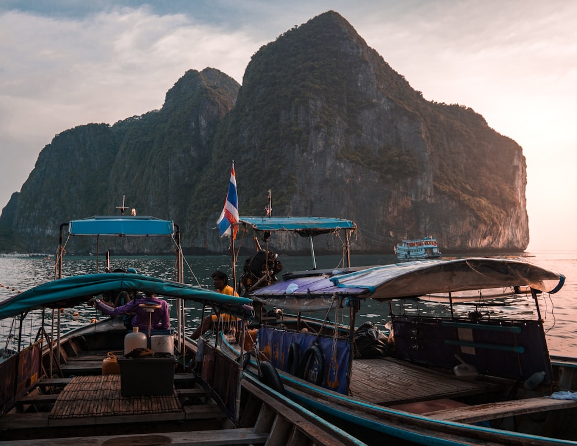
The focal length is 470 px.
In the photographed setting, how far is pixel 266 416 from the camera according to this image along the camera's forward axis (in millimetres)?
5734

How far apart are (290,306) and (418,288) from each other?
2.24 meters

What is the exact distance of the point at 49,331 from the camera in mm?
21438

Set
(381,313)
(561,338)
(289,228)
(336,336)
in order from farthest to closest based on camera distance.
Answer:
(381,313)
(561,338)
(289,228)
(336,336)

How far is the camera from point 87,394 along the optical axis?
21.0ft

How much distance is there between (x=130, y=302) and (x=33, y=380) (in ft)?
6.24

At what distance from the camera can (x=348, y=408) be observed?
5.67 m

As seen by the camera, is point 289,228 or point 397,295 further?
point 289,228

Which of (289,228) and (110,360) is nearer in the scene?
(110,360)

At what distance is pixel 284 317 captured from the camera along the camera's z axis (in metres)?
14.6

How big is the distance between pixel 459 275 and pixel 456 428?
2.35 meters

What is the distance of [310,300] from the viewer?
702 cm

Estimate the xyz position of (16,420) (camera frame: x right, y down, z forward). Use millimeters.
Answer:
(-3206, 2332, 5539)

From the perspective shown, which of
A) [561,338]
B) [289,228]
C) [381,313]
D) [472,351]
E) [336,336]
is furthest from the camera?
[381,313]

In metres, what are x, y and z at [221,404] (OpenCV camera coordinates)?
(-0.86, 2.36, 6.10)

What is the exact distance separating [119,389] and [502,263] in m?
5.63

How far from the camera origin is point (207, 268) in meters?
58.7

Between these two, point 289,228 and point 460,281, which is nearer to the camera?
point 460,281

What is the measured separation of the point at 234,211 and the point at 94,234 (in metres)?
3.24

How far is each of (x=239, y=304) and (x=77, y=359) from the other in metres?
5.36

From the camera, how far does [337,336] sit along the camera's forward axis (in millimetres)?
6301

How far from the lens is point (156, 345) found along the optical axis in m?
7.66

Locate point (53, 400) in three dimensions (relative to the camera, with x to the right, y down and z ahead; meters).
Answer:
(-3.23, 2.44, 6.46)
